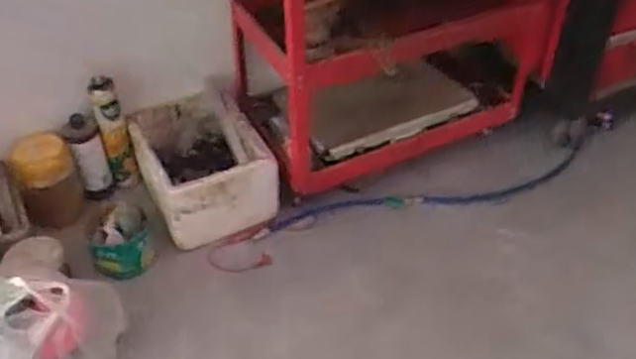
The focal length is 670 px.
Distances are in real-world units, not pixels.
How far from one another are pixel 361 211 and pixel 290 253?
20.8 centimetres

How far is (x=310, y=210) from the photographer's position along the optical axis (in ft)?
5.089

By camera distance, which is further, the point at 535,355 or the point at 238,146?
the point at 238,146

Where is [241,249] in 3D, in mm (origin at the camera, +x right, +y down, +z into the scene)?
(-170, 155, 1477)

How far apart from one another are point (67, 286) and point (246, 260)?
1.466ft

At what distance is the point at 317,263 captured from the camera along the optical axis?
149.0 cm

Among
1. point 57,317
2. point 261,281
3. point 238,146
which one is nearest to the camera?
point 57,317

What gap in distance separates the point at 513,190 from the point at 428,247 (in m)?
0.324

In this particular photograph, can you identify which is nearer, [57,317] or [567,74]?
[57,317]

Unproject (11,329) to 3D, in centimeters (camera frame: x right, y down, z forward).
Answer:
(-50.2, 24.6, 109.1)

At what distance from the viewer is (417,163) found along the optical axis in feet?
5.315

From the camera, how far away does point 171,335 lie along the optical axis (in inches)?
59.32

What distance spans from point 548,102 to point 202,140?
0.872 metres

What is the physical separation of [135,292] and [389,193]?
2.067 feet

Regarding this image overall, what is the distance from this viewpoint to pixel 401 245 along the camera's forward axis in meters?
1.510

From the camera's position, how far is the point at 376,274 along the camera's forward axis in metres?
1.474

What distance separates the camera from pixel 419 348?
52.88 inches

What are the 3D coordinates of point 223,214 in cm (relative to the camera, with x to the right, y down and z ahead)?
(-20.6, 7.7, 145.2)

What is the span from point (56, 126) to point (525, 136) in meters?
1.123

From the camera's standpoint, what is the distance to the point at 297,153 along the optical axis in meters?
1.497

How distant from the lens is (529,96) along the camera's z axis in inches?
66.63

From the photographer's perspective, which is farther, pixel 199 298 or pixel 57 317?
pixel 199 298

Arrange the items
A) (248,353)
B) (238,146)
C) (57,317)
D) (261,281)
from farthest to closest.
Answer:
(238,146) > (261,281) > (248,353) > (57,317)
